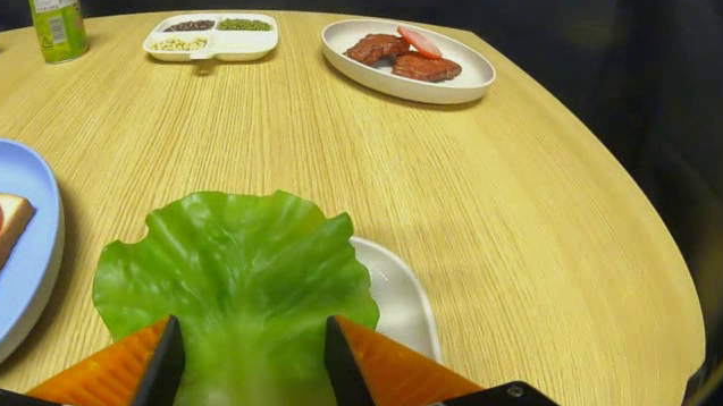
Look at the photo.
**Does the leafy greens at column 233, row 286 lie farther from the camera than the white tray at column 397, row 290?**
No.

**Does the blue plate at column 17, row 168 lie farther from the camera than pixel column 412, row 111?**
No.

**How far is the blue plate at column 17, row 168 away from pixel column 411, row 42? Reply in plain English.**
From the blue plate at column 17, row 168 to pixel column 411, row 42 it is 0.41 metres.

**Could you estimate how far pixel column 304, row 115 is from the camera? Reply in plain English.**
Pixel column 304, row 115 appears at a camera distance of 0.31 metres.

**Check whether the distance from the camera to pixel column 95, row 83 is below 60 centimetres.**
Yes.

